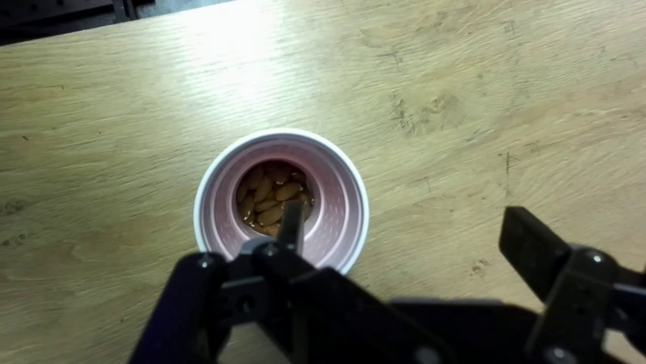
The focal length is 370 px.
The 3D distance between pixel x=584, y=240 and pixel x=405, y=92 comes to 239 millimetres.
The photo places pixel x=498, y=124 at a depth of 359 millimetres.
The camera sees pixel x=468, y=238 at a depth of 357 millimetres.
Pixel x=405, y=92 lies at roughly 339 millimetres from the camera.
